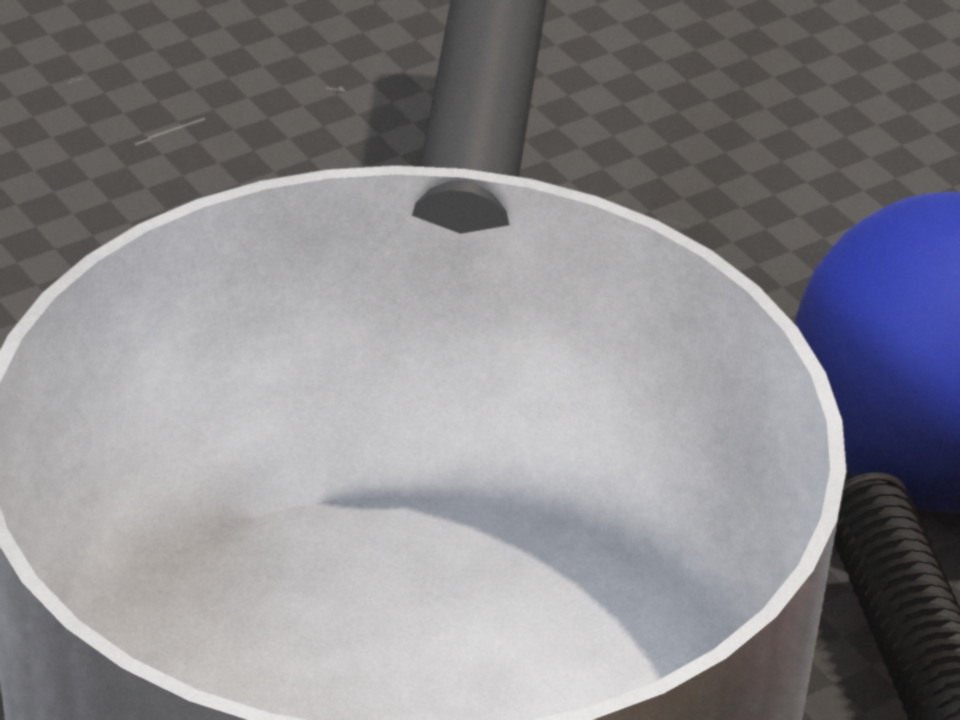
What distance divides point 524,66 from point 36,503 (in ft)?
0.486

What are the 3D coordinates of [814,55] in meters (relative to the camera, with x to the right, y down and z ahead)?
(0.092, -0.084, 0.923)

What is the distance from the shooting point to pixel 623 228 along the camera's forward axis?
709 mm

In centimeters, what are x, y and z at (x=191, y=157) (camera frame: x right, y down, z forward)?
(-7.6, -5.3, 87.7)

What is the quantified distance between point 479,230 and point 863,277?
0.290 feet

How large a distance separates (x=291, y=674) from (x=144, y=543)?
1.88 inches

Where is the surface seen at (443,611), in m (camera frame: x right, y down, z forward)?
(-0.008, 0.056, 0.744)

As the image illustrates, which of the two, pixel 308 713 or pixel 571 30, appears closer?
pixel 308 713

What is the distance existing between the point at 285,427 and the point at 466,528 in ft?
0.159

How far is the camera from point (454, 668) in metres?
0.731

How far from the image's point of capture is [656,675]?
2.399 feet

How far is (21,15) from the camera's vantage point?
92.5 cm

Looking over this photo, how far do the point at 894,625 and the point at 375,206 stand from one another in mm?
143

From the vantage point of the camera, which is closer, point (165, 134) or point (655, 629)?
point (655, 629)

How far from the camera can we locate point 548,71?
91.3 cm

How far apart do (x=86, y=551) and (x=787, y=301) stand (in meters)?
0.205

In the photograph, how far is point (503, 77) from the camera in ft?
2.422

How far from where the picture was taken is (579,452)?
0.752 m

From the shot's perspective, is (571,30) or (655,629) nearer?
(655,629)

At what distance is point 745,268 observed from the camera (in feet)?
2.786

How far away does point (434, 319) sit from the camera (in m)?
0.741
